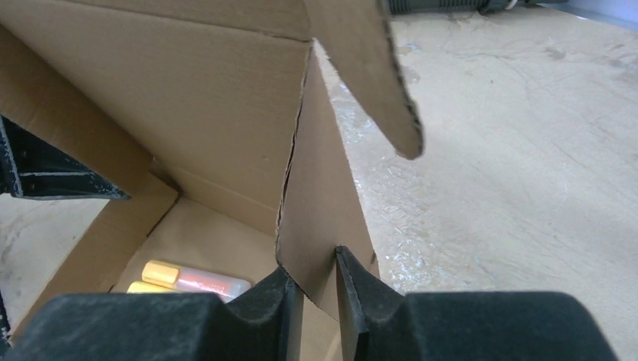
Question: If the goal is to get the cardboard at pixel (198, 94) farther from the photo's vertical midline, should I tap its right or left side?
Answer: right

Question: Suppose a fan blew on the orange highlighter at pixel (176, 277) from the side that faces away from the centre of the picture. Which way would it get pushed, right or left?
Answer: right

Question: If someone looks at a mirrored copy of this photo, which side, right or left, should they search for the orange highlighter at pixel (176, 277)?
Answer: right

